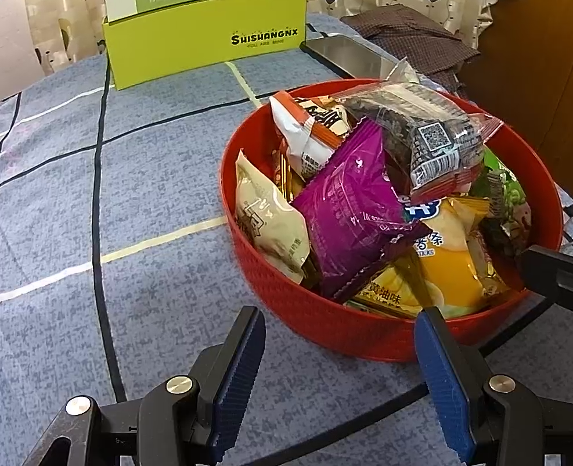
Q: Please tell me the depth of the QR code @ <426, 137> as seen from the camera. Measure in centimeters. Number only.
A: 16.3
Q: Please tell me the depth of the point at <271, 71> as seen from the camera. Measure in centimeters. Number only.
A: 40.1
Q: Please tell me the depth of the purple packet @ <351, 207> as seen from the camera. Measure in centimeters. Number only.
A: 13.7
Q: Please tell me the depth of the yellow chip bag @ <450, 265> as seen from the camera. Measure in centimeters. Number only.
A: 14.7
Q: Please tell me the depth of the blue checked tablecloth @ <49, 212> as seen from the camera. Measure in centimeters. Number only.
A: 26.4
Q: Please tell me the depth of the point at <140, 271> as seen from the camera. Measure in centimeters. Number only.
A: 22.3
